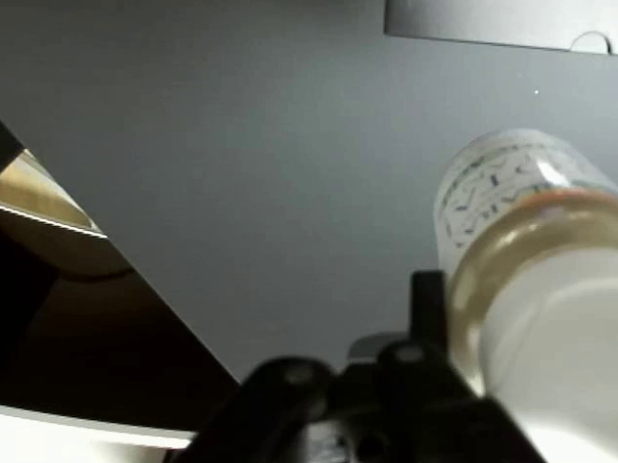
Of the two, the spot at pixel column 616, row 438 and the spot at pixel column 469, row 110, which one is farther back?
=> The spot at pixel column 469, row 110.
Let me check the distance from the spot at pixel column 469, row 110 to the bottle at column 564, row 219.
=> Around 32.2 cm.
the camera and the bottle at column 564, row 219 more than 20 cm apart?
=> No.
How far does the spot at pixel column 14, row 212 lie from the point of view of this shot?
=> Around 150.8 cm.
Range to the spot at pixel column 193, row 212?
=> Around 51.2 cm.
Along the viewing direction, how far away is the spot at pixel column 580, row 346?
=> Around 12.7 cm.
